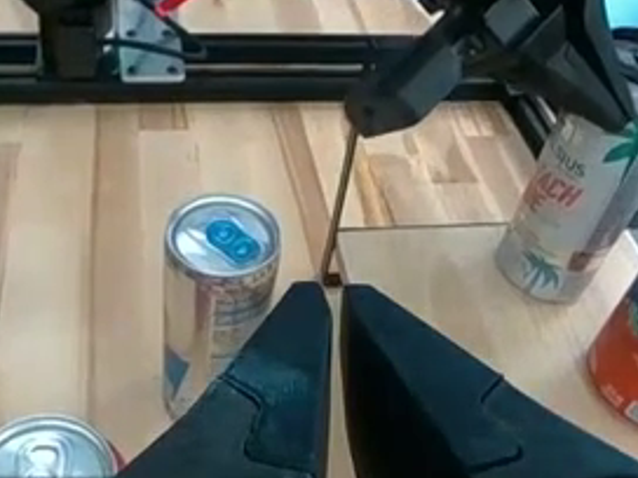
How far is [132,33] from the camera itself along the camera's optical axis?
0.593 metres

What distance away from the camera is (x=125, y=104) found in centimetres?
60.3

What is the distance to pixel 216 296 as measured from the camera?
334mm

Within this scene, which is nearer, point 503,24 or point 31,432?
point 31,432

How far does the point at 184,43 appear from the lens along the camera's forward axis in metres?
0.628

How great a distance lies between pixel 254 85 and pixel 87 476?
0.411 metres

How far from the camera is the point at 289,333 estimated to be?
8.7 centimetres

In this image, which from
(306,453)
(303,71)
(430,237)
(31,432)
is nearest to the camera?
(306,453)

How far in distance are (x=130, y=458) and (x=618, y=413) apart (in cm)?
25.7

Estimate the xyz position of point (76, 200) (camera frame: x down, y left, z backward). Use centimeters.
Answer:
(-2.7, 17.0, -52.4)

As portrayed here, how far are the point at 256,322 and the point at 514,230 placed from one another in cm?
18.3

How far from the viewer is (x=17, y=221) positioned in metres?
0.503

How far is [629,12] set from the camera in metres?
2.653

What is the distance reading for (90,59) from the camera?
0.579 m

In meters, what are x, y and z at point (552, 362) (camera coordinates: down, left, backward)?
(0.067, -0.128, -0.432)

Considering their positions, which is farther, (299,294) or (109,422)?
(109,422)

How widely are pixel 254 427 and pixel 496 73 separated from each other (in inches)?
12.30

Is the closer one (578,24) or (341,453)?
(578,24)

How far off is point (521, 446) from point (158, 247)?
1.508 feet

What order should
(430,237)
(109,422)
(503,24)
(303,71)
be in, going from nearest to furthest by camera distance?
1. (503,24)
2. (109,422)
3. (430,237)
4. (303,71)

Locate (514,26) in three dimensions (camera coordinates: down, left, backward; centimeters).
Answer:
(-8.8, -8.0, -31.4)

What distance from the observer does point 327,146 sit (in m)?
0.604

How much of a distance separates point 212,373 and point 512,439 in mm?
322
